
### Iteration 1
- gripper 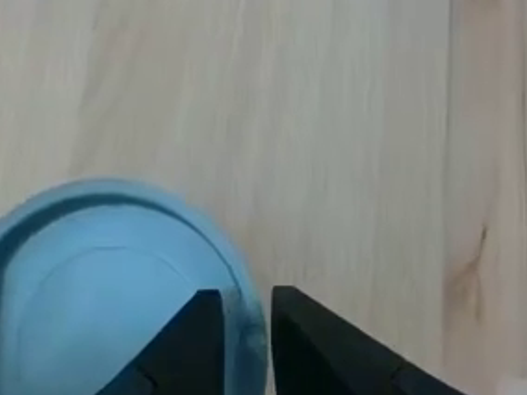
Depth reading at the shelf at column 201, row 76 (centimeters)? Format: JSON {"estimate_cm": 20.1}
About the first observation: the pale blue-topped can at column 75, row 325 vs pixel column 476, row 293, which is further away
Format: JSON {"estimate": "pixel column 476, row 293"}

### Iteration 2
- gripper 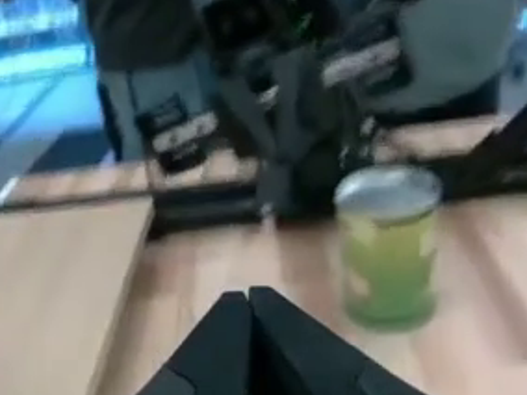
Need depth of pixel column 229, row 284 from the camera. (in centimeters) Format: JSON {"estimate_cm": 51.5}
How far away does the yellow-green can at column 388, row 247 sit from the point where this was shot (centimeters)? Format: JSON {"estimate_cm": 41.1}
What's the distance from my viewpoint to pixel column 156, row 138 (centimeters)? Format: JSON {"estimate_cm": 40.7}
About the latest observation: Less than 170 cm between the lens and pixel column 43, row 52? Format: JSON {"estimate": false}
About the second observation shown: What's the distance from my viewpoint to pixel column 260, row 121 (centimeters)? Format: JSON {"estimate_cm": 37.9}
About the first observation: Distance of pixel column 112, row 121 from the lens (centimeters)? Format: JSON {"estimate_cm": 20.0}
